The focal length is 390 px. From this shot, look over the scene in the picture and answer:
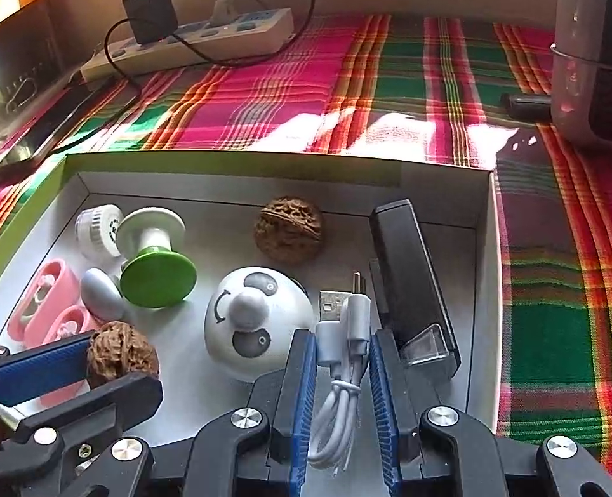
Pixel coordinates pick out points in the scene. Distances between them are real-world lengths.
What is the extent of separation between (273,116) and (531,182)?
0.167 meters

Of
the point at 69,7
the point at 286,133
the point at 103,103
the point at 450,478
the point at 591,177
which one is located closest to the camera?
the point at 450,478

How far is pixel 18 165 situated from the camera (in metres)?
0.280

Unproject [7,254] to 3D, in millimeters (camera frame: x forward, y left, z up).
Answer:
(175, 171, -4)

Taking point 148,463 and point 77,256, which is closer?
point 148,463

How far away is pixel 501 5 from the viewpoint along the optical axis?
1.088 feet

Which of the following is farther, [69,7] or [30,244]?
[69,7]

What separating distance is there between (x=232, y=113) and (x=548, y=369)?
0.246m

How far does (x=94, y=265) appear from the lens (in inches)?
7.51

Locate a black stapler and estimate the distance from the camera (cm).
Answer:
(411, 282), 12.3 cm

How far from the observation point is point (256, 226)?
16.2 centimetres

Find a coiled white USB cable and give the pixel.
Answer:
[338,371]

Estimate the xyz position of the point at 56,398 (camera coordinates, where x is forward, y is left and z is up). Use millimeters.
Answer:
(136, 110, -65)

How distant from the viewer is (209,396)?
13.8 cm

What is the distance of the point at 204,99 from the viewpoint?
290 millimetres

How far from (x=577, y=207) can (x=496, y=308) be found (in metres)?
0.109

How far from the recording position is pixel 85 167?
0.699ft

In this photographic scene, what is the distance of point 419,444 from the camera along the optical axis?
0.237 ft

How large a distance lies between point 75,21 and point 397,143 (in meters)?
0.557
